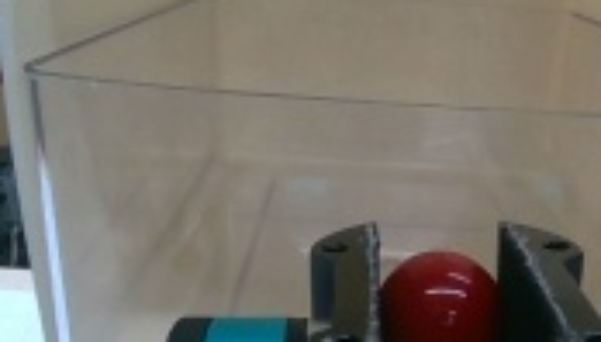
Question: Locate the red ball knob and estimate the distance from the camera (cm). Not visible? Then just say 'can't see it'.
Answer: (433, 316), 9 centimeters

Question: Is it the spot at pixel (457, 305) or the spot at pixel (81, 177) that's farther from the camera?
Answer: The spot at pixel (81, 177).

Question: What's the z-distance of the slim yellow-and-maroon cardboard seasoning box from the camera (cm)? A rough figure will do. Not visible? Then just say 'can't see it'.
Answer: can't see it

